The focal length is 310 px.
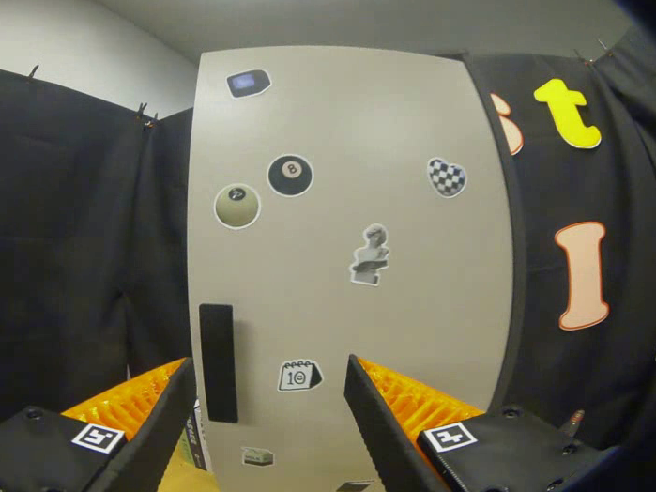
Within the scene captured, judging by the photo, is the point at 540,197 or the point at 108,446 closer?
the point at 108,446

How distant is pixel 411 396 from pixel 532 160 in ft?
2.430

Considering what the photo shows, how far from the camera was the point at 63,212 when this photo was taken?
68.4 cm

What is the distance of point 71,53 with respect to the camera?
30.91 inches

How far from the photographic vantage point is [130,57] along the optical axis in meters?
1.187

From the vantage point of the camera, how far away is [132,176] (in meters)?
0.947

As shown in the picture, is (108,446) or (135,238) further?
(135,238)

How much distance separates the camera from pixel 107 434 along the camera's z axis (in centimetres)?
5.6

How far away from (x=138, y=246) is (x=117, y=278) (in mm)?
148

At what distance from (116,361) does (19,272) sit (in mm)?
464

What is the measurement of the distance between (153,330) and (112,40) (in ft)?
5.846

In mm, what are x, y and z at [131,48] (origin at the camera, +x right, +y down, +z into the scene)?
(-1098, -1374, 1176)

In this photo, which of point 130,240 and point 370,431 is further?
point 130,240

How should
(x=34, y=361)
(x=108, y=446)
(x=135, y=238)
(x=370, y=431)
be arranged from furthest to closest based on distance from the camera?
(x=135, y=238), (x=34, y=361), (x=370, y=431), (x=108, y=446)

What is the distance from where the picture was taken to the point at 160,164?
95.4cm

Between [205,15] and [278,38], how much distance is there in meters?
0.562

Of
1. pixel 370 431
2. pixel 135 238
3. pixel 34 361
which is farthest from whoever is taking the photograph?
pixel 135 238

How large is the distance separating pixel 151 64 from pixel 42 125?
1.176 meters

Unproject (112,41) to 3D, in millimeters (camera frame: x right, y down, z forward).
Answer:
(-1140, -1343, 1018)

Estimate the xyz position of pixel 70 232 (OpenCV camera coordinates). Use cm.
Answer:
(-78.6, -4.6, 70.8)

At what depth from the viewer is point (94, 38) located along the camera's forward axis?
890mm

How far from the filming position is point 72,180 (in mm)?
717

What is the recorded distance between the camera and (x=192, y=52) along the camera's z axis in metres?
1.700
